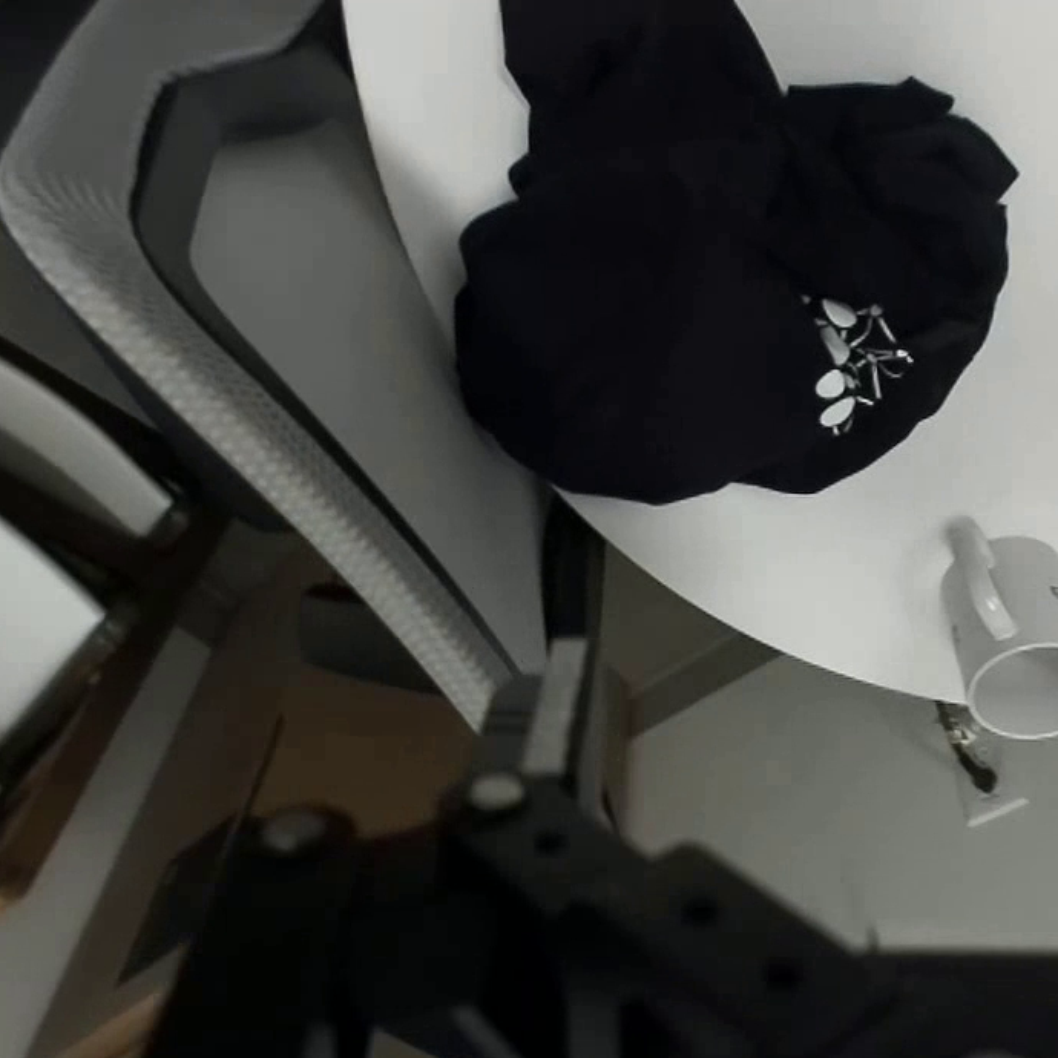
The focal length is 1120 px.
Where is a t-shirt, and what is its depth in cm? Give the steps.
Location: (663, 292)
Edge pixels: (463, 233), (1007, 277)
Span in pixels = √((1007 − 463)² + (277 − 233)²) = 546 px
Physical span ≈ 25.7 cm
Distance from the camera = focal length × physical span / span in pixels = 1120 × 25.7 / 546 = 52.7 cm
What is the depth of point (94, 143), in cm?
33.9
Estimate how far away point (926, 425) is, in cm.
66.0
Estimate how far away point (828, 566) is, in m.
0.725
